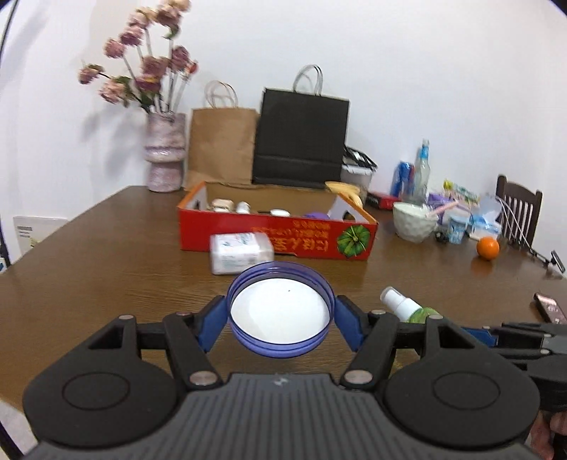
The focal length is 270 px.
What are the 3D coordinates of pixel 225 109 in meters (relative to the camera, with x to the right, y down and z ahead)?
(-0.172, -0.382, 0.717)

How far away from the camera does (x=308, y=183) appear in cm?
76.0

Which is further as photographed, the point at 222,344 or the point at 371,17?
the point at 371,17

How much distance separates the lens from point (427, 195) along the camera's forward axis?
89.1 centimetres

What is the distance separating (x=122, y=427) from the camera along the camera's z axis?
0.117 ft

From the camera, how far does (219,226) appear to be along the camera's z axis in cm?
39.2

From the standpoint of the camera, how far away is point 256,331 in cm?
13.9

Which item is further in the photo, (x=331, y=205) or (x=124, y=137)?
(x=124, y=137)

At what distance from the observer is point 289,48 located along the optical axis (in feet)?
2.275

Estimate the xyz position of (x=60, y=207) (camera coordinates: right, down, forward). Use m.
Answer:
(-0.924, -0.120, 0.807)

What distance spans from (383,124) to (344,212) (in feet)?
1.544

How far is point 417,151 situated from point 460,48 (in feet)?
1.780

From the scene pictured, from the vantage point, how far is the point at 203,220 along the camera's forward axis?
38.4 centimetres

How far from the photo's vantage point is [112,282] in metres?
0.302

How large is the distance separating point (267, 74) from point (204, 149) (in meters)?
0.314

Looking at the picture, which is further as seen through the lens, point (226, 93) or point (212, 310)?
point (226, 93)

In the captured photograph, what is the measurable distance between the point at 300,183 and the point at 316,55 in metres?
0.442
